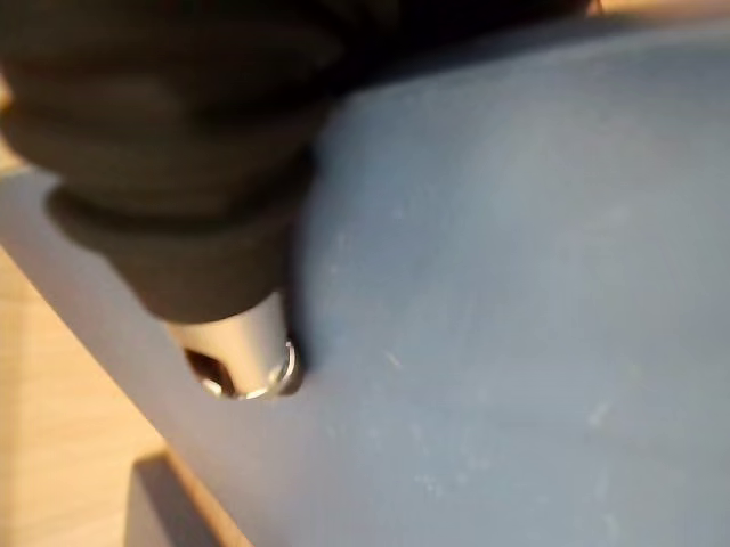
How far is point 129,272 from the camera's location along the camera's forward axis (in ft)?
0.268

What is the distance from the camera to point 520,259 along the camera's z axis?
6.4 cm

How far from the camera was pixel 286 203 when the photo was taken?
7.4cm

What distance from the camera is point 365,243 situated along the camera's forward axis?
0.264ft

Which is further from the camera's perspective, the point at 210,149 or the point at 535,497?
the point at 535,497

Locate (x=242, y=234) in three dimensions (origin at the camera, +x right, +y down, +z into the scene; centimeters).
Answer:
(-2.1, -1.1, 7.2)

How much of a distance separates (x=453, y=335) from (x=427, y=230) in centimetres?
2.4

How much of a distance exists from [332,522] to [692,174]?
0.154 m

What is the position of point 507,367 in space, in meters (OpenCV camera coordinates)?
(0.033, 0.016, 0.074)

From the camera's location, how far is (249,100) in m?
0.060

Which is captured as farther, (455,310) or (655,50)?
(455,310)

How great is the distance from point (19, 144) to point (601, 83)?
0.321 feet

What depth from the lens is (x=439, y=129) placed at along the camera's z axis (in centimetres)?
6.3

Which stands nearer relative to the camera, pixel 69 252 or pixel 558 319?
pixel 558 319

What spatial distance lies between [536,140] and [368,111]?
0.030 meters

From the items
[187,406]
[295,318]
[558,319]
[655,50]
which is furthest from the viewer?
[187,406]

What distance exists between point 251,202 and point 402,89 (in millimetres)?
34

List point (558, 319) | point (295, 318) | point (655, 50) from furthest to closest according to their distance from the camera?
point (295, 318) > point (558, 319) > point (655, 50)

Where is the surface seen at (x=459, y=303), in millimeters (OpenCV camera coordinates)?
(23, 3, 74)

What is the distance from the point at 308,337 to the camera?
105 millimetres

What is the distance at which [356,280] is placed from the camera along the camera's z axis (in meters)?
0.086

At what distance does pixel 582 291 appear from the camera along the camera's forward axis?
6.1 centimetres
